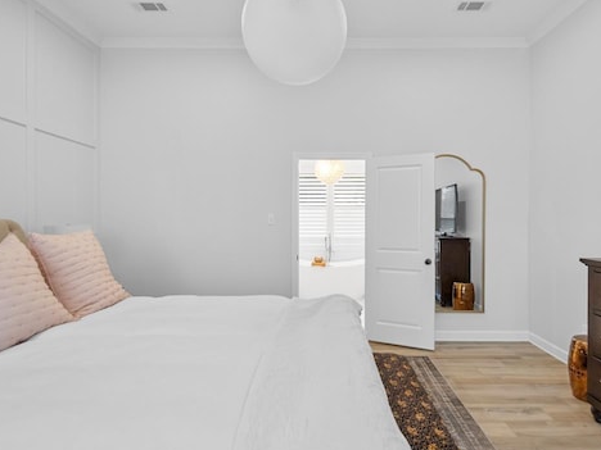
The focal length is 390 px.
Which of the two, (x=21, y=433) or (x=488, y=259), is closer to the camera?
(x=21, y=433)

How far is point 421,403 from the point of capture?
207cm

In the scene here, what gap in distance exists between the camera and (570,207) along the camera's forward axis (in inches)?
124

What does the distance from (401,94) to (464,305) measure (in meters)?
2.26

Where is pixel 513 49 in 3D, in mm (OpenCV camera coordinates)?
(2144, -1772, 3758)

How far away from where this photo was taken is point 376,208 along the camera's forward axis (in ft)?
12.7

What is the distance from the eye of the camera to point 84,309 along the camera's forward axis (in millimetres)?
2206

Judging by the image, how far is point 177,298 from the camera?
2.50 meters

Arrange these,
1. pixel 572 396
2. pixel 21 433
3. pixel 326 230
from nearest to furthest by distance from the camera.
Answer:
pixel 21 433
pixel 572 396
pixel 326 230

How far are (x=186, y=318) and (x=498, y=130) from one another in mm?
3443

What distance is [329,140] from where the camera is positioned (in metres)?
3.92

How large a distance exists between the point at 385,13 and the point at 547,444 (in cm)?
333

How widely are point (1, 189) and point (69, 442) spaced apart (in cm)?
252

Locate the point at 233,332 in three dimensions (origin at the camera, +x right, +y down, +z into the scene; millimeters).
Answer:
(-298, 481, 1796)

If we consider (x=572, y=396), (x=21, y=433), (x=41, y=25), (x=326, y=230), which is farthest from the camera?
(x=326, y=230)

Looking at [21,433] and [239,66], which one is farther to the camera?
[239,66]

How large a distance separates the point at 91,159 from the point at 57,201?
0.67m

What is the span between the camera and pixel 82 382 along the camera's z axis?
4.09 feet

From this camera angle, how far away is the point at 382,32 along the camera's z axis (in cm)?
366

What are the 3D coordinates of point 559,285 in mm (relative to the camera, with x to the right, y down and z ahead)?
(2278, 528, 3349)

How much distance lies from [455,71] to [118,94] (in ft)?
11.1

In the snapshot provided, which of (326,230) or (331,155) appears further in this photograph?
(326,230)

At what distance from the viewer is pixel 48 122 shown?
10.7 feet
